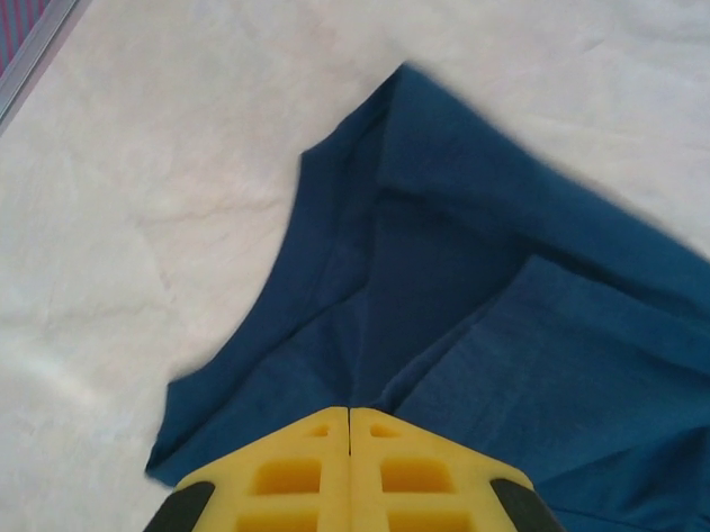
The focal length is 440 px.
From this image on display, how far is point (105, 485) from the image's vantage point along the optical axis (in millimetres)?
227

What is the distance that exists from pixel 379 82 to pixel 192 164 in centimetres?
11.3

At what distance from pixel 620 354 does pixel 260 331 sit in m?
0.188

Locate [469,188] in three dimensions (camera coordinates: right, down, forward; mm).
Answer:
(62, -42, 238)

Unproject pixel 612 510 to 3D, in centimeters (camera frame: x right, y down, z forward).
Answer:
(13.1, 12.4, 22.4)

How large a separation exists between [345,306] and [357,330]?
0.014m

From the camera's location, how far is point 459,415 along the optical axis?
0.223m

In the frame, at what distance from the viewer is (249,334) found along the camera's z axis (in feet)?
0.760

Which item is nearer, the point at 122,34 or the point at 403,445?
the point at 403,445

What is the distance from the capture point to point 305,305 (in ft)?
0.765

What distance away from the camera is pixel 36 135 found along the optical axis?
0.786 feet

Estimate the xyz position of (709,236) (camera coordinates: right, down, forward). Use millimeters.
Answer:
(193, -16, 242)

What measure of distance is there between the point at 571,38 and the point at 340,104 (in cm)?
13.5

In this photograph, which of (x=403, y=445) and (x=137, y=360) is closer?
(x=403, y=445)

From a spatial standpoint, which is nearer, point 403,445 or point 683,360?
point 403,445

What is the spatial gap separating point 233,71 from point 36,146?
11.7cm

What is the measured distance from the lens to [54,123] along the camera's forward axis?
240 millimetres

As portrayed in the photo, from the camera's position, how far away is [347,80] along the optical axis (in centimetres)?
24.5

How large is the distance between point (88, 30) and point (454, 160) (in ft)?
0.714

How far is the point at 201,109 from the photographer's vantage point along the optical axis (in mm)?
242

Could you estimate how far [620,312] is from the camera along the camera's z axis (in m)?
0.230
